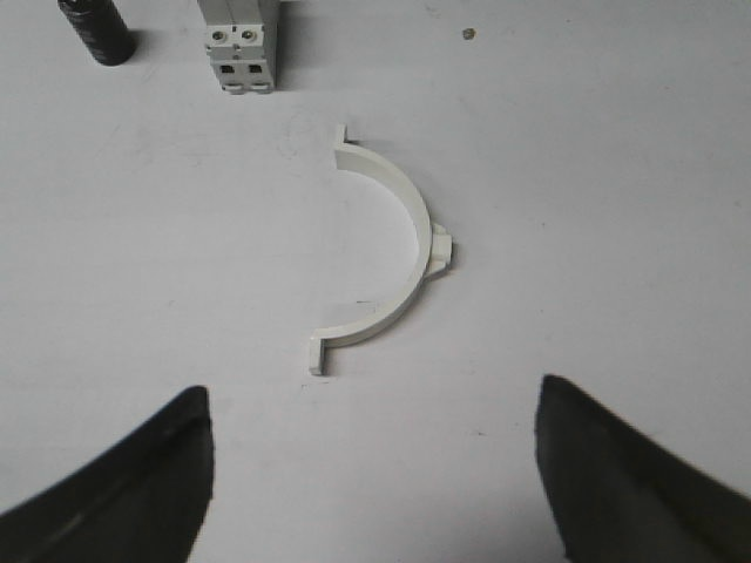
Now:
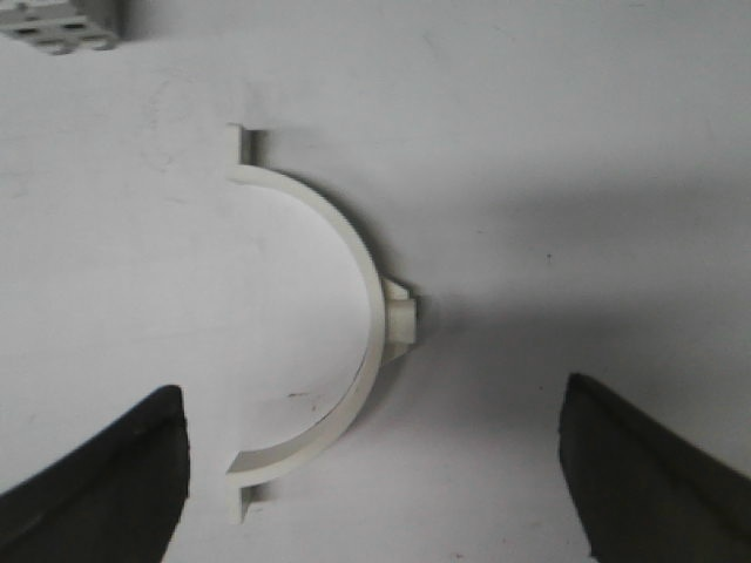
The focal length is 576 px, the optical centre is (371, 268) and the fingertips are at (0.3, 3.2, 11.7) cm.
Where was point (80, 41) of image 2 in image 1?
[252, 85]
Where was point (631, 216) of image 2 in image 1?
[599, 204]
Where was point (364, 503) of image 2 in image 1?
[405, 385]
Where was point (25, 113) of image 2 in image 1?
[208, 122]
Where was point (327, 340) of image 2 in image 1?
[387, 267]
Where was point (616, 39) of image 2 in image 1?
[583, 108]
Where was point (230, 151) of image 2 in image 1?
[338, 137]
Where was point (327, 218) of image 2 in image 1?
[394, 190]
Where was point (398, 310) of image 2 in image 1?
[440, 237]
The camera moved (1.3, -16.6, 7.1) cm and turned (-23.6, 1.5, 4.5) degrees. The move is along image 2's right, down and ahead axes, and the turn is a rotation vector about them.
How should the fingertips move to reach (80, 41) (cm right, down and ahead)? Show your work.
In image 1: (252, 85)
Lens distortion: small
Without the rotation = (252, 85) rotated by (23.6, -1.5, -4.5) degrees = (173, -224)
Shift in y = -224 − 41 = -265 px
Pixels from centre = -224 − 268 = -492 px
Depth = (focal length × move down − pixels from centre × move ahead) ÷ shift = (576 × (-16.6) − (-492) × 7.1) ÷ (-265) = (-9561.6 − (-3493.2)) ÷ (-265) = -6068.4 ÷ (-265) = 22.9 cm
Right of the camera ≈ -11.4 cm
Down from the camera ≈ -8.9 cm
From the fingertips = (right, down, depth) − fingertips = (-11.4, -8.9, 22.9) − (0.3, 3.2, 11.7) = (-11.7, -12.1, 11.2) cm
Between the fingers? no
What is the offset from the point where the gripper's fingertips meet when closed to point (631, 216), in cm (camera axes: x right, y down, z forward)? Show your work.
In image 1: (599, 204)
Lens distortion: small
Without the rotation = (599, 204) rotated by (23.6, -1.5, -4.5) degrees = (598, -83)
Shift in y = -83 − 216 = -299 px
Pixels from centre = -83 − 268 = -351 px
Depth = (focal length × move down − pixels from centre × move ahead) ÷ shift = (576 × (-16.6) − (-351) × 7.1) ÷ (-299) = (-9561.6 − (-2492.1)) ÷ (-299) = -7069.5 ÷ (-299) = 23.6 cm
Right of the camera = (x − centre x) × depth ÷ focal length = (631 − 371) × 23.6 ÷ 576 = 10.7 cm
Down from the camera = (y − centre y) × depth ÷ focal length = (216 − 268) × 23.6 ÷ 576 = -2.1 cm
From the fingertips = (right, down, depth) − fingertips = (10.7, -2.1, 23.6) − (0.3, 3.2, 11.7) = (10.4, -5.3, 11.9) cm
Between the fingers? no
